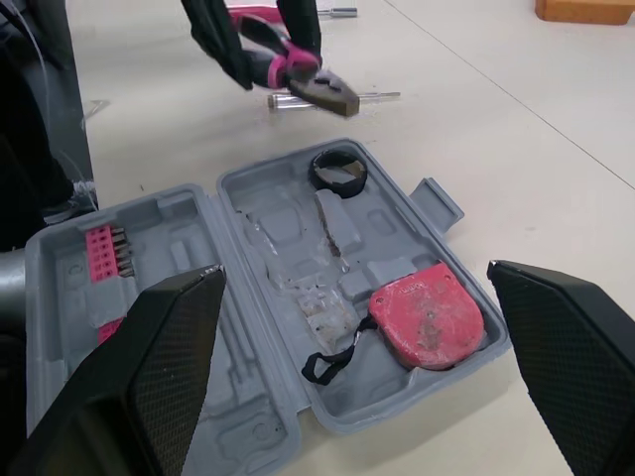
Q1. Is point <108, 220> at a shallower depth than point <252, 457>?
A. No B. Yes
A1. A.

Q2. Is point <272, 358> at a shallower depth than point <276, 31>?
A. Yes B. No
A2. A.

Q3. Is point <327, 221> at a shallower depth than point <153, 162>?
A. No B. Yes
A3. B.

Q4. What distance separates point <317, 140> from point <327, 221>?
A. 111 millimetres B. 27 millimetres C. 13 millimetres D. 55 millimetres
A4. A.

